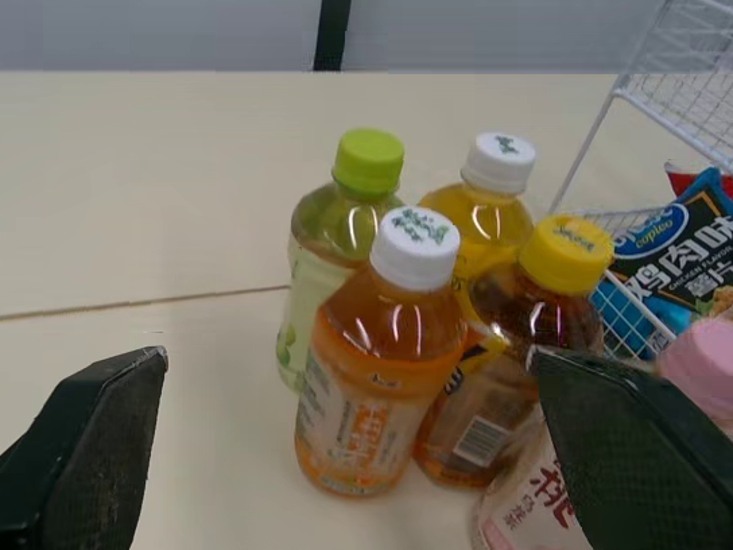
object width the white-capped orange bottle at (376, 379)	0.057 m.
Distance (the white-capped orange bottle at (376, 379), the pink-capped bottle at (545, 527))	0.091 m.
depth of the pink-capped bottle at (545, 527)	0.210 m.
